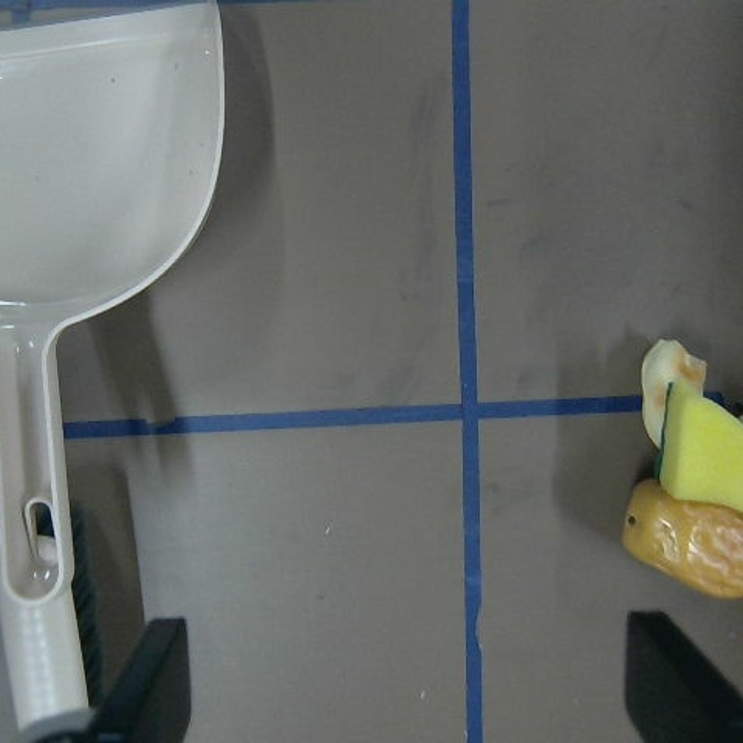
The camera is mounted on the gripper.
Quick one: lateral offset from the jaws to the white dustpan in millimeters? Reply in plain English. Estimate: 189 millimeters left.
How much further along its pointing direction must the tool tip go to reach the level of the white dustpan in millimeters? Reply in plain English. The white dustpan: 252 millimeters.
